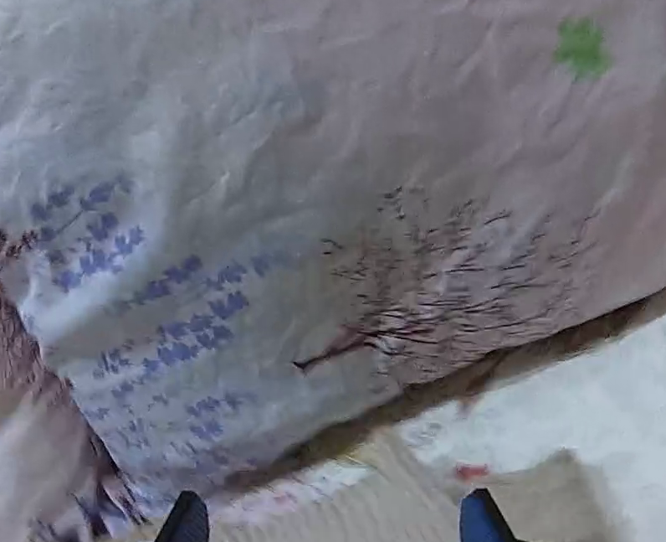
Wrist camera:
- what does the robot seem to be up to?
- it looks like the gripper is reaching toward a printed fabric item, maybe to pick it up or move it.
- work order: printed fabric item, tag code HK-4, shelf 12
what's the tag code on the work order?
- it's HK-4
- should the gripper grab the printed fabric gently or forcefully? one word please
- gently
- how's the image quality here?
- it's a bit soft and blurry, with dim, uneven lighting.
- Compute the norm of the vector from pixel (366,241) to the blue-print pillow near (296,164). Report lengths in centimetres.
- 4.0 centimeters
